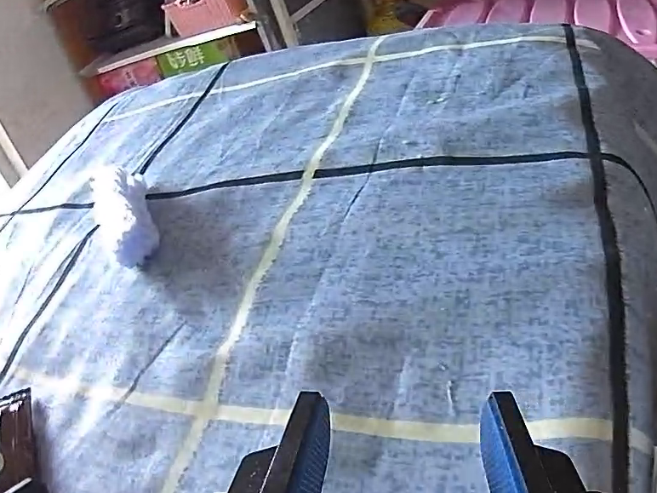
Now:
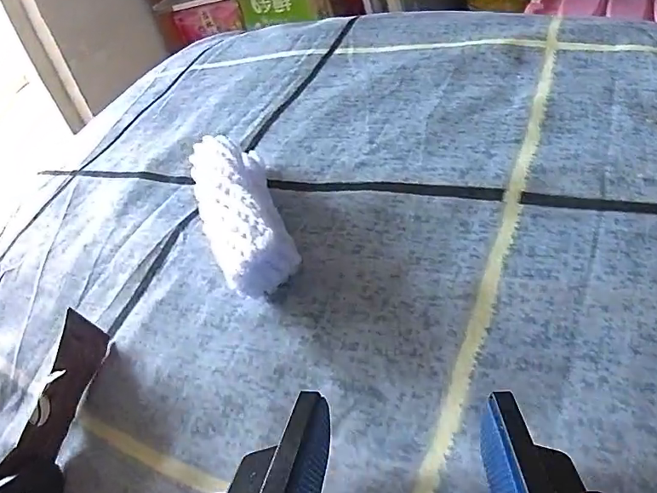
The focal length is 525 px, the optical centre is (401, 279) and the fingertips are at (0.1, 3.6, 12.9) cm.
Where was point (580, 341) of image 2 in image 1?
[334, 256]
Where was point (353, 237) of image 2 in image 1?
[198, 220]
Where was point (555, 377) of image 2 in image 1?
[311, 281]
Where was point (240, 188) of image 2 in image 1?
[123, 199]
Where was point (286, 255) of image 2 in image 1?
[150, 237]
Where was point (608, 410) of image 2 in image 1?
[341, 295]
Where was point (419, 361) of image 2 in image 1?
[226, 287]
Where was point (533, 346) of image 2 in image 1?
[301, 265]
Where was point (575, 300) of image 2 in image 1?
[334, 231]
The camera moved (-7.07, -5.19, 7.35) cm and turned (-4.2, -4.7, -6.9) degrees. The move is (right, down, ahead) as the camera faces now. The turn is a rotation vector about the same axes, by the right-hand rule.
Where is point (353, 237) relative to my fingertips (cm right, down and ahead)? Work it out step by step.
Match in image 1: (198, 220)
Lens distortion: too large to triangulate
Estimated depth ≈ 23.2 cm
Right of the camera = (x − centre x) × depth / focal length = (353 − 401) × 23.2 / 525 = -2.1 cm
Down from the camera = (y − centre y) × depth / focal length = (237 − 279) × 23.2 / 525 = -1.9 cm
Offset = (right, down, depth) − fingertips = (-2.1, -1.9, 23.2) − (0.1, 3.6, 12.9) = (-2.2, -5.5, 10.3) cm
Between the fingers? no
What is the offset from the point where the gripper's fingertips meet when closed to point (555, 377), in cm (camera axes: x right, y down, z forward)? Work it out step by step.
Match in image 1: (311, 281)
Lens distortion: small
Corrected for the turn = (311, 281) rotated by (4.2, 4.7, 6.9) degrees = (357, 235)
Disparity in x = 357 − 555 = -198 px
Pixels from centre = 357 − 401 = -44 px
Depth = (focal length × move right − pixels from centre × move ahead) / disparity = (525 × (-7.07) − (-44) × 7.35) / (-198) = (-3711.75 − (-323.4)) / (-198) = -3388.35 / (-198) = 17.1 cm
Right of the camera ≈ 5.2 cm
Down from the camera ≈ 3.3 cm
Offset = (right, down, depth) − fingertips = (5.2, 3.3, 17.1) − (0.1, 3.6, 12.9) = (5.1, -0.3, 4.2) cm
Between the fingers? no
